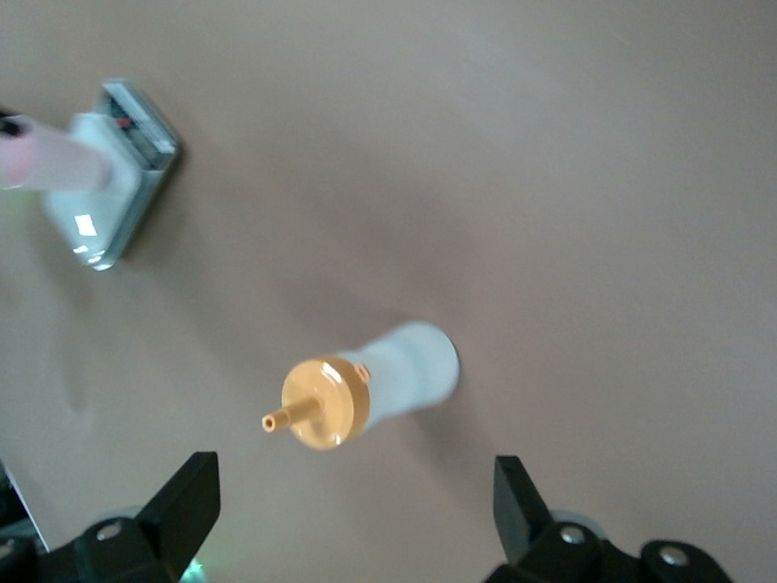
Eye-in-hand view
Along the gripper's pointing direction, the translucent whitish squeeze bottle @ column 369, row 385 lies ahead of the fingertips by 0.11 m.
